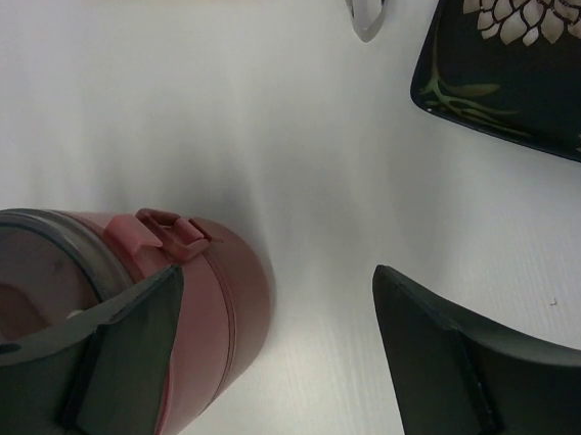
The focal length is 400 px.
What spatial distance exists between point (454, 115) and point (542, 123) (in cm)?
5.7

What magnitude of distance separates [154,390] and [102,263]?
85 mm

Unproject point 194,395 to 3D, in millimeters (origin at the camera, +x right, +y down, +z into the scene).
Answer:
(-53, 100, 220)

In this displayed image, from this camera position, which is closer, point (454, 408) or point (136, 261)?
point (454, 408)

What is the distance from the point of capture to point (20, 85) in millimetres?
407

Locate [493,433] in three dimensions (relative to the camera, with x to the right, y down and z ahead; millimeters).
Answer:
(35, 37, 68)

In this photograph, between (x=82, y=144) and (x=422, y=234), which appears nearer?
(x=422, y=234)

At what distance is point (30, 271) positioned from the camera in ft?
0.626

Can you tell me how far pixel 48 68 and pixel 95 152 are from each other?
10.6 centimetres

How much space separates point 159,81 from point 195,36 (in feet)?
0.170

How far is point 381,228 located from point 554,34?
0.172 m

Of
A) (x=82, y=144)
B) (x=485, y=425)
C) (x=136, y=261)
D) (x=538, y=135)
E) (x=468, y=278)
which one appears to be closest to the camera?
(x=485, y=425)

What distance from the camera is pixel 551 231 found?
27.3cm

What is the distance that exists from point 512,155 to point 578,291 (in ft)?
0.330

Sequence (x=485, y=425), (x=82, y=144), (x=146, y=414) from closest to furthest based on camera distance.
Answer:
(x=485, y=425), (x=146, y=414), (x=82, y=144)

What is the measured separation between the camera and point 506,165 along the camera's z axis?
0.282m

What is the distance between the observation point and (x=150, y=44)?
363 mm

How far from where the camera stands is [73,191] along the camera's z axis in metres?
0.387

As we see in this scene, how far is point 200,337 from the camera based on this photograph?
22.1cm

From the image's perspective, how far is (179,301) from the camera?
14.3 centimetres

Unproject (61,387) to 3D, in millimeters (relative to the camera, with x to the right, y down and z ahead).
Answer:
(-39, 29, 67)

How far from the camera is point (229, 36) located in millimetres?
342

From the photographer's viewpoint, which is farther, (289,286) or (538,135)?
(289,286)
